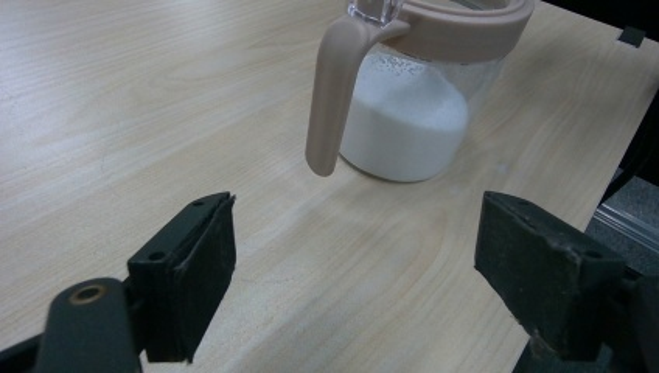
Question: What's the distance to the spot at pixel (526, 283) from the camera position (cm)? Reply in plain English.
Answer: The spot at pixel (526, 283) lies at roughly 7.8 centimetres from the camera.

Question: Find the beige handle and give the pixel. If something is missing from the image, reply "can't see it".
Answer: (330, 94)

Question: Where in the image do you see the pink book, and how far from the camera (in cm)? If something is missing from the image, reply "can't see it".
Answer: can't see it

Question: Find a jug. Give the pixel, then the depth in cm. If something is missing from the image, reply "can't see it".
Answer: (407, 117), 16.2 centimetres

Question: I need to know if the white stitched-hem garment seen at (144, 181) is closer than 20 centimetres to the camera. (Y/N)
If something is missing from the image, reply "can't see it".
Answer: can't see it

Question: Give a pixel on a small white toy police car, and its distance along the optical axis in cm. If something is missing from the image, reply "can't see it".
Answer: can't see it

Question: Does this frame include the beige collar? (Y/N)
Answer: Y.

